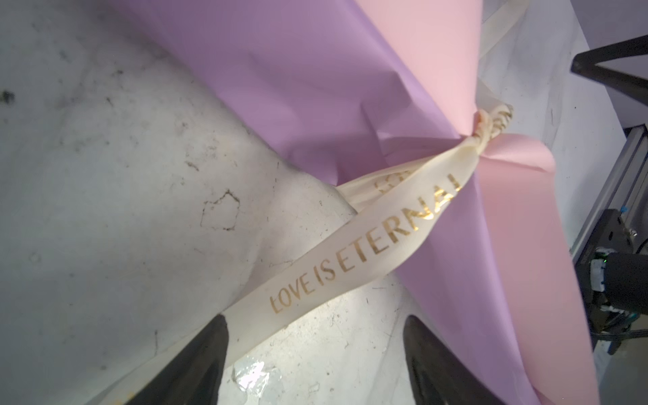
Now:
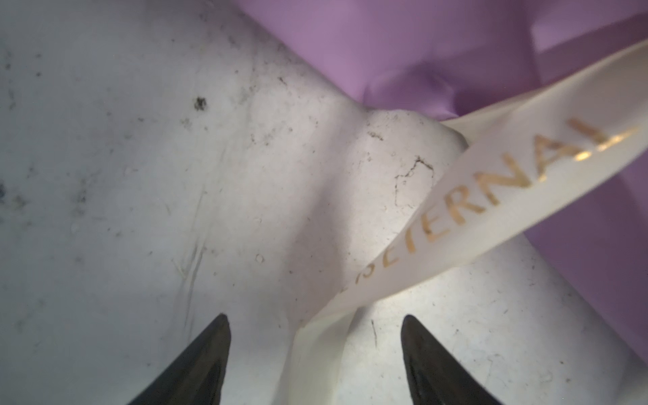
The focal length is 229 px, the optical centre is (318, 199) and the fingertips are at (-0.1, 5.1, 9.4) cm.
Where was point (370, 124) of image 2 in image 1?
[189, 155]
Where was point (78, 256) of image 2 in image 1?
out of view
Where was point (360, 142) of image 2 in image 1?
[176, 168]
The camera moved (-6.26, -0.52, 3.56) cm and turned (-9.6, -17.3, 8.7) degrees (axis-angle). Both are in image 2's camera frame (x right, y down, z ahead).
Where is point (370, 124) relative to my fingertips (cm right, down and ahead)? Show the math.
Match in image 1: (189, 155)
Lens distortion: small
Without the rotation = (189, 155) rotated by (9.6, 17.3, -8.7) degrees = (258, 135)
Disparity in x = 258 - 370 = -112 px
Pixels from centre = 258 - 318 = -60 px
Depth = (focal length × move right - pixels from centre × move ahead) / disparity = (229 × (-6.26) - (-60) × 3.56) / (-112) = (-1433.54 - (-213.6)) / (-112) = -1219.94 / (-112) = 10.9 cm
Right of the camera ≈ 2.5 cm
Down from the camera ≈ -3.4 cm
Offset = (right, down, depth) - fingertips = (2.5, -3.4, 10.9) - (-0.1, 5.1, 9.4) = (2.6, -8.5, 1.5) cm
Is that point where the fingertips would close? no
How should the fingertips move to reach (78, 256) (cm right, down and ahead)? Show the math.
Match in image 1: out of view, so can't triangulate
Depth ≈ 10.3 cm
Right of the camera ≈ -10.9 cm
Down from the camera ≈ 2.4 cm
Offset = (right, down, depth) - fingertips = (-10.9, 2.4, 10.3) - (-0.1, 5.1, 9.4) = (-10.8, -2.7, 0.9) cm
Is that point where the fingertips would close? no
